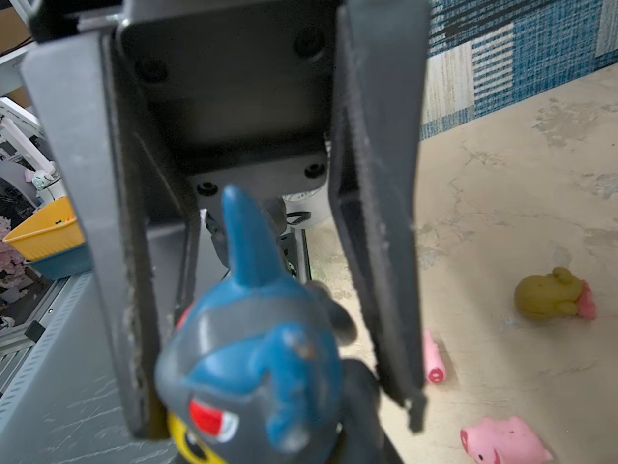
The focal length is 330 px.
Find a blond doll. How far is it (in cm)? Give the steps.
Position in the image: (550, 295)
Edges: (555, 267), (555, 317)
Size in pixels = 317 - 267 = 50 px
True size ~ 4.0 cm
Depth = focal length * true size / size in pixels = 330 * 4.0 / 50 = 26.4 cm
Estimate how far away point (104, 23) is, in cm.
7.9
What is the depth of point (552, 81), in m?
0.619
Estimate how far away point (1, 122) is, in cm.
101.6
